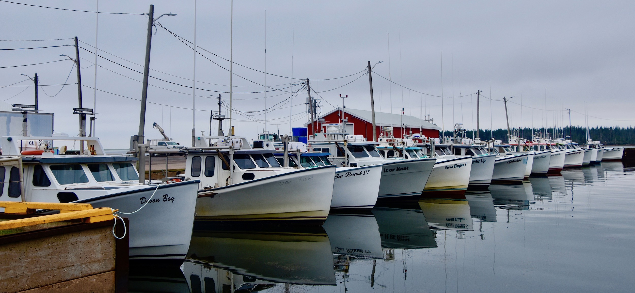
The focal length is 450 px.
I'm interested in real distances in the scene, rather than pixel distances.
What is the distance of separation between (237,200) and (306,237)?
7.85ft

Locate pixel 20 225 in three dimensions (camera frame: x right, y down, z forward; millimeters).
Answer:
(-3891, 1035, 5844)

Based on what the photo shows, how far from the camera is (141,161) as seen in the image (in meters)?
10.6

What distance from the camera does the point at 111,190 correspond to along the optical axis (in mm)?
9406

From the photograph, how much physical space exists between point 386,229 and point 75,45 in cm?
1750

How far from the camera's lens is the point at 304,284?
8750 mm

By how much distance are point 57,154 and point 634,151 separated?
72.9m

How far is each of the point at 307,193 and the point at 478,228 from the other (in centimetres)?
552

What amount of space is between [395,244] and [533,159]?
27179 mm

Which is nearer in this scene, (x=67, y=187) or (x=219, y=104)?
(x=67, y=187)

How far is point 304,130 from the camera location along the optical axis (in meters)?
31.0

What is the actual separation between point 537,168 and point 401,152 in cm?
1742

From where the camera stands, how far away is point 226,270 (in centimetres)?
967

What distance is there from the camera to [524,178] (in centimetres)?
3172

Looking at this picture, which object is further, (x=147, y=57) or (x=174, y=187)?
(x=147, y=57)

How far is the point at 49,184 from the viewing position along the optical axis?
999cm

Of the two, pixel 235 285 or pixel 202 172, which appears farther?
pixel 202 172

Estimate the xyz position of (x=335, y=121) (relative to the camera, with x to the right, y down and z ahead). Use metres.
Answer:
(1.64, -2.29, 41.41)

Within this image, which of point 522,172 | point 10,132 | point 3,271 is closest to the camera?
point 3,271

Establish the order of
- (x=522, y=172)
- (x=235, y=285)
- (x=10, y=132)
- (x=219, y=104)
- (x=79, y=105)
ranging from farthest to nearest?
(x=219, y=104)
(x=522, y=172)
(x=79, y=105)
(x=10, y=132)
(x=235, y=285)

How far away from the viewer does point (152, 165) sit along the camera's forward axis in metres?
30.9

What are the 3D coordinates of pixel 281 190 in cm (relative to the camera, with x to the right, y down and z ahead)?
(-109, 133, 1338)

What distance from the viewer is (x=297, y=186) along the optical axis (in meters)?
13.5
